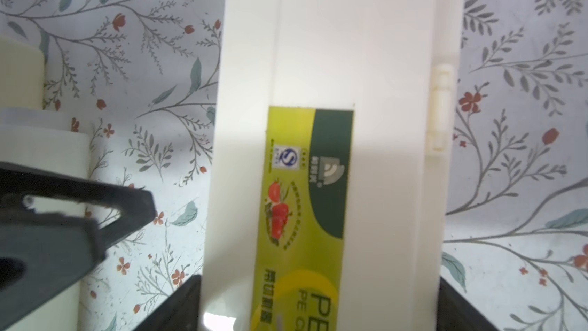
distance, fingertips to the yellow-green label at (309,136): 6 cm
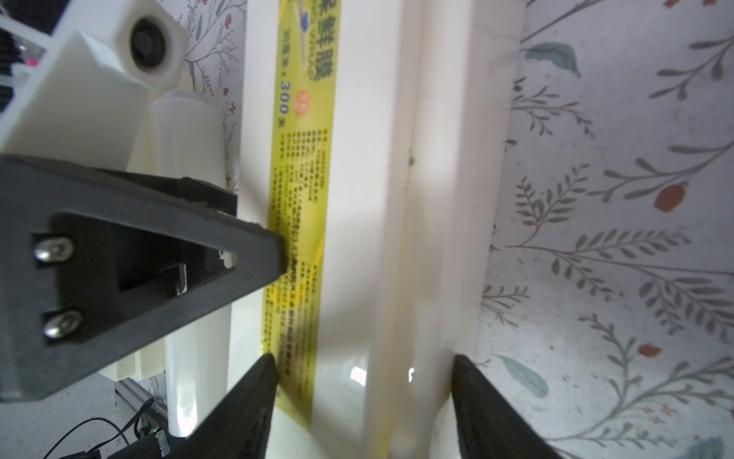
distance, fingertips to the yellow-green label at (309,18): 12 cm
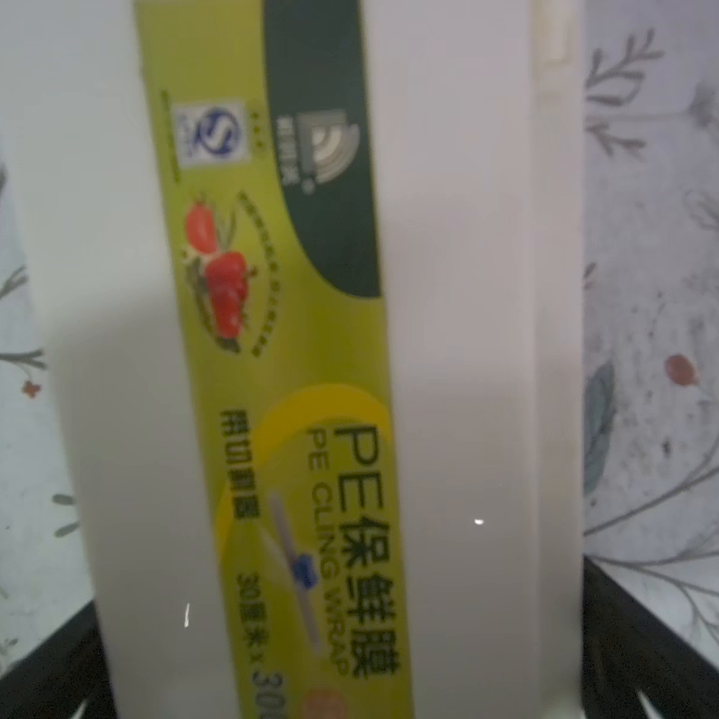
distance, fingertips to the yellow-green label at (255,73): 10 cm
